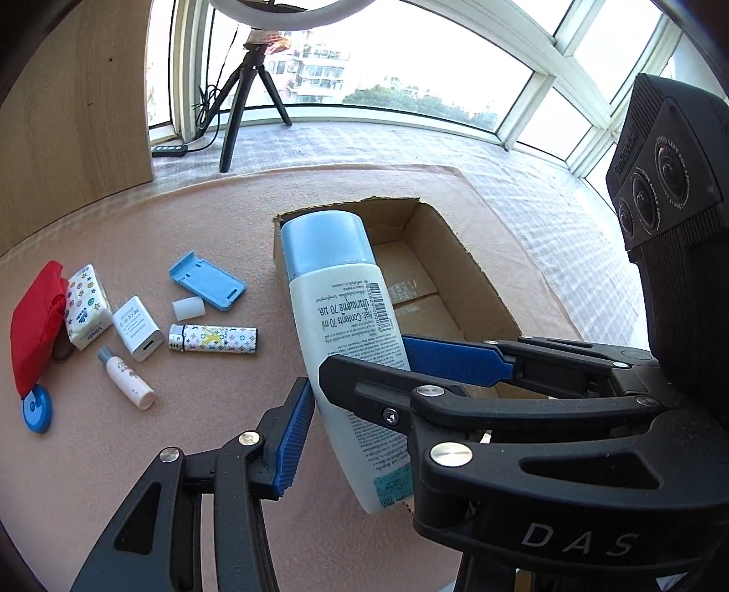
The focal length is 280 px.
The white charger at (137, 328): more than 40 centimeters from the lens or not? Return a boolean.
false
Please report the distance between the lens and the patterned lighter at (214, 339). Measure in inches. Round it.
Maybe 8 inches.
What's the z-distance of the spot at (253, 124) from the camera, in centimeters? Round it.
Estimated at 40 centimeters.
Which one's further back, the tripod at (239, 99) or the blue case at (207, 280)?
The tripod is the farther one.
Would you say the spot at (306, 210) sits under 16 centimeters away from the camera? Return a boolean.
false
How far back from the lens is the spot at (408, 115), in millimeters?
Its depth is about 565 millimeters.
